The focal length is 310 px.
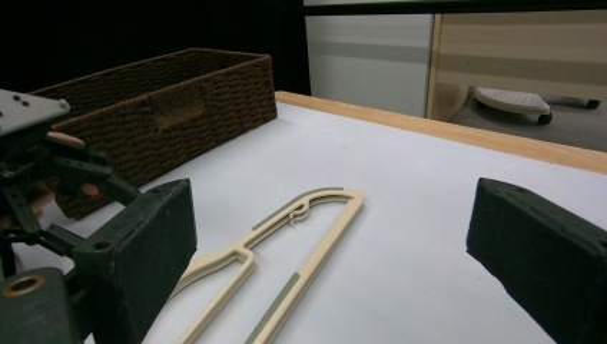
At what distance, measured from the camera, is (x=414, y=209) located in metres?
0.35

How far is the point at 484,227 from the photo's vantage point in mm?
89

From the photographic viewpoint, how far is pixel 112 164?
416 millimetres

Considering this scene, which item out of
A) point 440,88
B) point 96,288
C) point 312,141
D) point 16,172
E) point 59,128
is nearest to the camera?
point 96,288

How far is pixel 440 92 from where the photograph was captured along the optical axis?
5.042 ft

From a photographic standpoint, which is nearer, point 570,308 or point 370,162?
point 570,308

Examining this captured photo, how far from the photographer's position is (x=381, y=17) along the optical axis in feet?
4.70

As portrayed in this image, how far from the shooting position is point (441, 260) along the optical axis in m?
0.29

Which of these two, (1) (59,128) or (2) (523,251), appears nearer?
(2) (523,251)

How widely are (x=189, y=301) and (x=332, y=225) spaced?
0.515ft

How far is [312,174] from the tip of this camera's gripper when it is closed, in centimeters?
31.9

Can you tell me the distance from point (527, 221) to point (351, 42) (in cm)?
165.2

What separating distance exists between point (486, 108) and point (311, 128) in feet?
5.57

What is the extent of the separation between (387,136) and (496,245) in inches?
16.57

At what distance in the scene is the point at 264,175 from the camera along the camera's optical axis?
44.4 centimetres

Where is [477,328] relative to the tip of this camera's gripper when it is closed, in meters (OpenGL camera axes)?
(0.121, -0.111, -0.118)

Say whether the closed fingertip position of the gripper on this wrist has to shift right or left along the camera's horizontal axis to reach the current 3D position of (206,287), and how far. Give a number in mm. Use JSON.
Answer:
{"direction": "left", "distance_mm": 100}

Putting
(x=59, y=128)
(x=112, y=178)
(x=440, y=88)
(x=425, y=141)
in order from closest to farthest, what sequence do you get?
(x=112, y=178), (x=59, y=128), (x=425, y=141), (x=440, y=88)

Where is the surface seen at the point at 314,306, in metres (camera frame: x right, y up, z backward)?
(0.010, -0.114, -0.264)

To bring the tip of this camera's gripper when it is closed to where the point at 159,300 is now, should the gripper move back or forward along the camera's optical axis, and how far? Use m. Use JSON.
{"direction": "back", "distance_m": 0.037}

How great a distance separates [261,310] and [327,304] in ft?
0.19

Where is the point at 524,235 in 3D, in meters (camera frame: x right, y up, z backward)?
(0.055, -0.016, -0.076)

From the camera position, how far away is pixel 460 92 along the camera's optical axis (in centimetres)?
178.0

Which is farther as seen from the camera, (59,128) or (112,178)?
(59,128)

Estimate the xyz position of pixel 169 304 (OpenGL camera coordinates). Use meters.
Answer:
(-0.122, -0.121, -0.283)

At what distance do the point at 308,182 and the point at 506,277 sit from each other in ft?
1.10

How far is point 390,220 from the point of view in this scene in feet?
1.11
